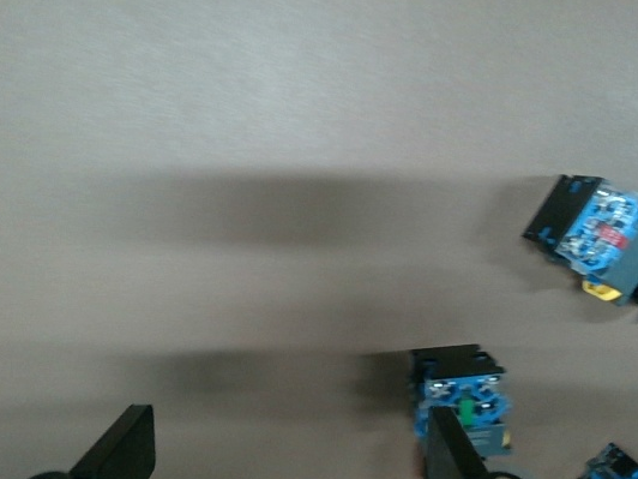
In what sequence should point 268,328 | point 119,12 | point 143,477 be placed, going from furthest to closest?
point 268,328 > point 119,12 > point 143,477

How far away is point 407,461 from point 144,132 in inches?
7.50

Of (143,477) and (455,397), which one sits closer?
(143,477)

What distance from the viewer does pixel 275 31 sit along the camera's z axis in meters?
0.178

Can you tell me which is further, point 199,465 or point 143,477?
point 199,465

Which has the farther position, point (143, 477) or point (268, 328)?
point (268, 328)

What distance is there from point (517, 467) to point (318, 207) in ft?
0.544

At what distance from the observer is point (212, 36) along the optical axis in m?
0.177

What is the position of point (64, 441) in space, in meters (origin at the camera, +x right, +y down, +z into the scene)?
(-0.114, 0.090, 0.207)

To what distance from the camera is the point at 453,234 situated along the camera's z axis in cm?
20.1

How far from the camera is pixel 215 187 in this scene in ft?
0.619

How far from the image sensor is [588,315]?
0.215 m

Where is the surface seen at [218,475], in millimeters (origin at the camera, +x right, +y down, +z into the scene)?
(-47, 111, 216)

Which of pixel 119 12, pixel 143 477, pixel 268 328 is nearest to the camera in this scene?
pixel 143 477

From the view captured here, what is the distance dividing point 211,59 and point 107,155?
0.056 metres

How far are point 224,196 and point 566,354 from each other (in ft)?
0.572

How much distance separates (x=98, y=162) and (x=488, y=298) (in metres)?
0.175

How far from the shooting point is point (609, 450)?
9.02 inches

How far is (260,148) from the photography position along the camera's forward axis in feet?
0.613

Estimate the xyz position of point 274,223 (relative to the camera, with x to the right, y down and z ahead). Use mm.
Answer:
(-19, -6, 194)

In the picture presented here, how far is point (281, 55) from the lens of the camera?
180 millimetres

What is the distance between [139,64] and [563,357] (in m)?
0.225

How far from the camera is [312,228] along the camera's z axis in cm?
19.5
